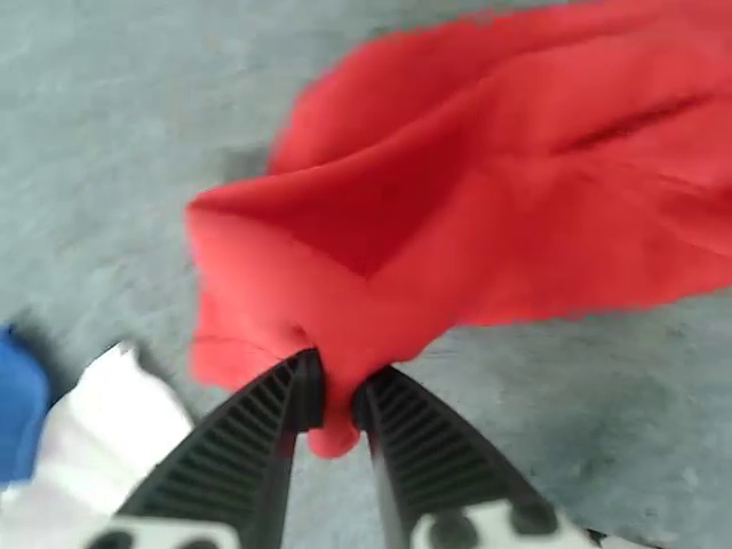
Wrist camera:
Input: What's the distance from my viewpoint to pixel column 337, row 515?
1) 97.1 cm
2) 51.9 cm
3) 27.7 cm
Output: 3)
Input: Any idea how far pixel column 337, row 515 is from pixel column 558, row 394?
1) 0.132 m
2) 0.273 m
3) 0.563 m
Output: 1)
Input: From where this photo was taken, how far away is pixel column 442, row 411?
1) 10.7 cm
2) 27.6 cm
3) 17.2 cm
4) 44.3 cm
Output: 1)
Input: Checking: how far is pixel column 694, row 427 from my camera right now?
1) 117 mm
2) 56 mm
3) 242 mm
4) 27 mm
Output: 3)
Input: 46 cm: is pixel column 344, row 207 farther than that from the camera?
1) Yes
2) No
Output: 2)
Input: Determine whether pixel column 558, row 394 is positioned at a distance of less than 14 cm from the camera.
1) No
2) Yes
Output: 1)
